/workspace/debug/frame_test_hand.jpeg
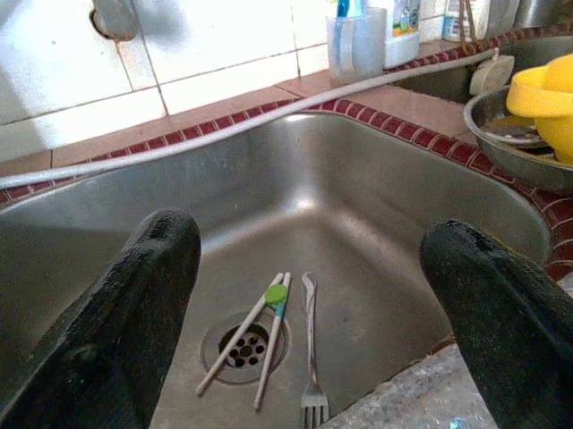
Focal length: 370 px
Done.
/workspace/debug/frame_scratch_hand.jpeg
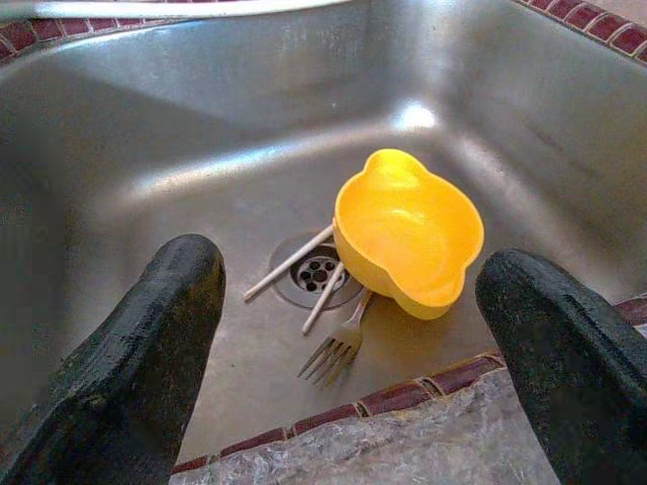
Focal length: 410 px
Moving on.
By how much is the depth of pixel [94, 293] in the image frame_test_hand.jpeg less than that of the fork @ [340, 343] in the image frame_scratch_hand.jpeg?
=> 8.8 inches
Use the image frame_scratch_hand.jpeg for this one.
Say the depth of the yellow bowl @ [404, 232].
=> 11.7 inches
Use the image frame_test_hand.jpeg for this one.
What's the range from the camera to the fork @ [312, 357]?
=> 12.9 inches
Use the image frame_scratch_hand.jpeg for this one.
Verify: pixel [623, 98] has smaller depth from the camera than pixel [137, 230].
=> yes
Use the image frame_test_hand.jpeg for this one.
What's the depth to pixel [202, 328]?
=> 14.2 inches
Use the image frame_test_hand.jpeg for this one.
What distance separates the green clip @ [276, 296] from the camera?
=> 15.0 inches
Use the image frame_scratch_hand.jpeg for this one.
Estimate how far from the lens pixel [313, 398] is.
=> 10.5 inches
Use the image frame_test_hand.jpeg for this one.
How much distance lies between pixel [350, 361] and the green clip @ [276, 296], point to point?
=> 4.0 inches
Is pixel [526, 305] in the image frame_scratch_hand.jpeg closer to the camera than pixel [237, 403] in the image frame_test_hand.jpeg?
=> yes
